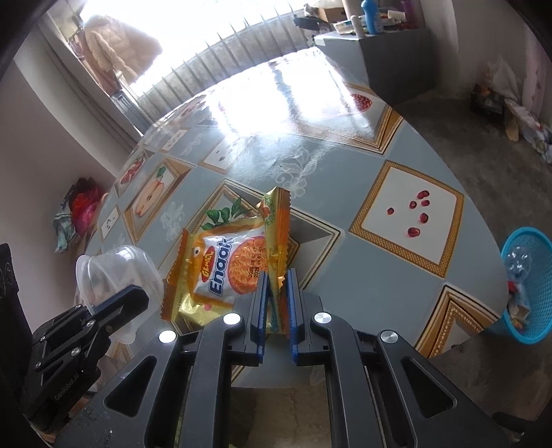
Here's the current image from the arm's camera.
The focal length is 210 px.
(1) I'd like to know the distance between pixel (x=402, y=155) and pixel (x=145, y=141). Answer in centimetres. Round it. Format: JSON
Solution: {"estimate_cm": 60}
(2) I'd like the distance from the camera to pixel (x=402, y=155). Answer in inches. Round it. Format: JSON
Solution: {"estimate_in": 5}
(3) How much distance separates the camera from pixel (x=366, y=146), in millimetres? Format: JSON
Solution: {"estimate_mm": 144}
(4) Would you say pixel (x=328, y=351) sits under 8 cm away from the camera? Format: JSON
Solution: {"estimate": true}
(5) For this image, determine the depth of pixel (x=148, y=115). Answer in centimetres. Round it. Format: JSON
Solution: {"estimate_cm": 142}
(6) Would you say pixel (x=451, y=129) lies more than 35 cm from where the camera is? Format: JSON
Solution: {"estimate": true}
